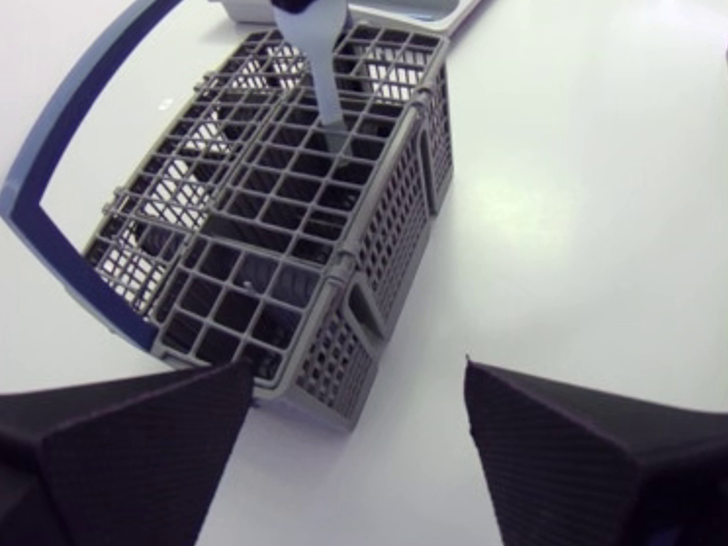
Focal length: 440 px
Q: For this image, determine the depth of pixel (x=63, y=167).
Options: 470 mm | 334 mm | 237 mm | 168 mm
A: 470 mm
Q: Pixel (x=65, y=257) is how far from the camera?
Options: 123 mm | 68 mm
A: 123 mm
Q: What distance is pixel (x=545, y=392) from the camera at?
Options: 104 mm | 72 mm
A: 72 mm
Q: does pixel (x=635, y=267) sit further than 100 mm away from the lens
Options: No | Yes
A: Yes
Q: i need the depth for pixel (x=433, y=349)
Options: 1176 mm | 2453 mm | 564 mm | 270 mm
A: 270 mm
